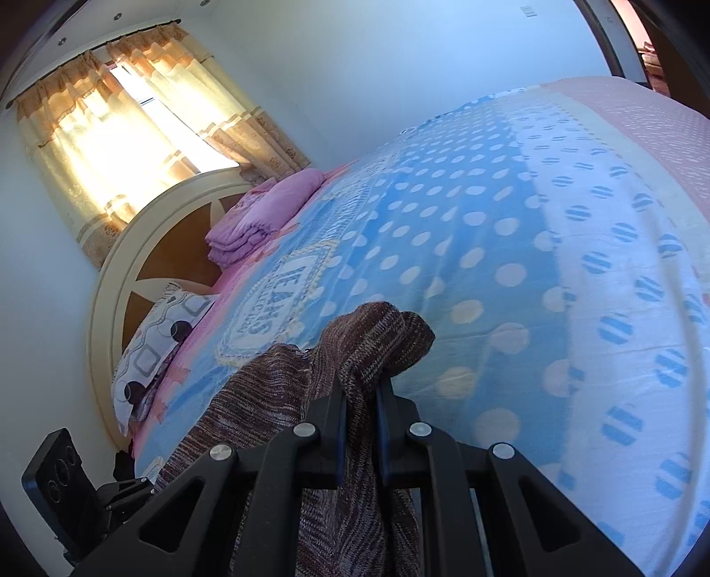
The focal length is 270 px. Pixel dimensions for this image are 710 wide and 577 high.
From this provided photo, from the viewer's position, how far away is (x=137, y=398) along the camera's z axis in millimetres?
602

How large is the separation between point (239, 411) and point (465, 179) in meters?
0.457

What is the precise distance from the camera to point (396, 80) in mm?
1468

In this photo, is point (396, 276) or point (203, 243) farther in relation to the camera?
point (203, 243)

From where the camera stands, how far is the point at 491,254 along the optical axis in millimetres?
257

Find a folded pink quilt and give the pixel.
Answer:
(262, 218)

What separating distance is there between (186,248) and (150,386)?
0.716m

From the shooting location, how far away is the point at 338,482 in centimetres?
6.3

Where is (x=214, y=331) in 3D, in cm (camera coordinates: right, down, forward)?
(-38.0, 6.7, 65.1)

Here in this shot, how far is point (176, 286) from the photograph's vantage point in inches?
41.00

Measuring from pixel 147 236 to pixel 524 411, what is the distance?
4.598ft

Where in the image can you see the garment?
[275, 400]

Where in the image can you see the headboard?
(111, 289)

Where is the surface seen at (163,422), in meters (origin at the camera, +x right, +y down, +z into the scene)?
(-0.453, 0.271, 0.472)

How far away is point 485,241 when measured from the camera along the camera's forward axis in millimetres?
274

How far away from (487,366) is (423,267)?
16.6 centimetres

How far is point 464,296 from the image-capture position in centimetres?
24.5

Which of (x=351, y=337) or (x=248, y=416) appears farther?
(x=248, y=416)

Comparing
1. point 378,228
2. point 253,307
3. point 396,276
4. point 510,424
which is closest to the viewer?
point 510,424

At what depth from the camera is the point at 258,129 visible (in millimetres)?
1417
